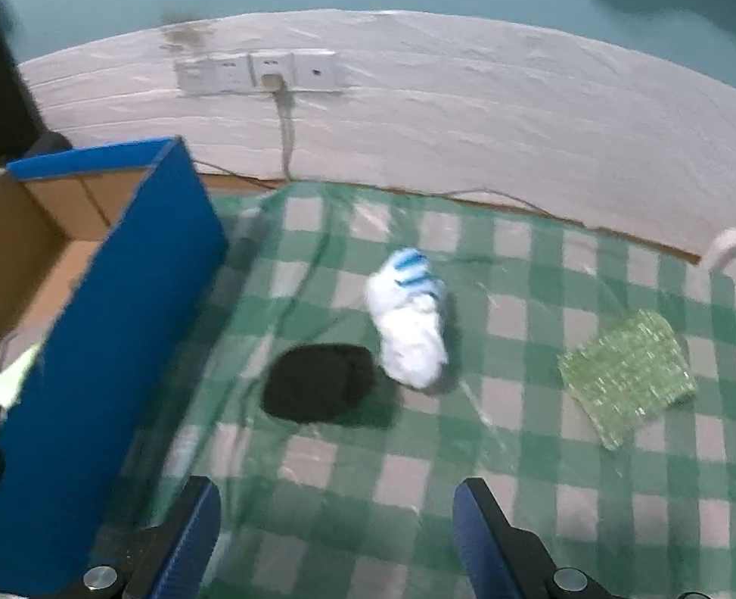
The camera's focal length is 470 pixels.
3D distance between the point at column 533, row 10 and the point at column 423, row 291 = 57.0 cm
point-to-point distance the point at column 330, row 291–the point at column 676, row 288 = 29.3 cm
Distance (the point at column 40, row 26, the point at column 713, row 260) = 139.8 cm
